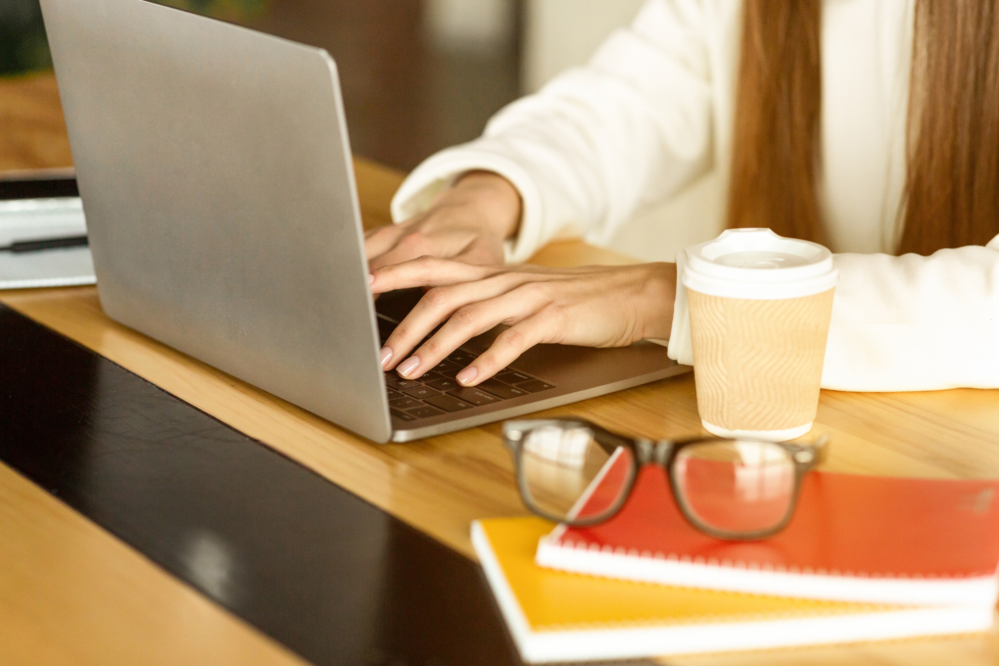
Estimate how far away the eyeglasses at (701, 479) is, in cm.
133.5
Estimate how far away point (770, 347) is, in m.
1.44
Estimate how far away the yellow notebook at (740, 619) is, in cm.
129.3
